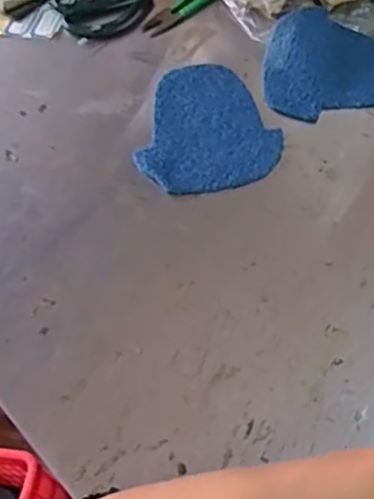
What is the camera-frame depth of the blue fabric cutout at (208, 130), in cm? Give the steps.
Edges: (134, 153), (282, 153)
Actual size parallel to the image plane ~ 13.6 cm
Size in the image = 282 - 134 = 148 px
Focal length ~ 660 px
Depth = focal length * actual size / size in the image = 660 * 13.6 / 148 = 60.6 cm
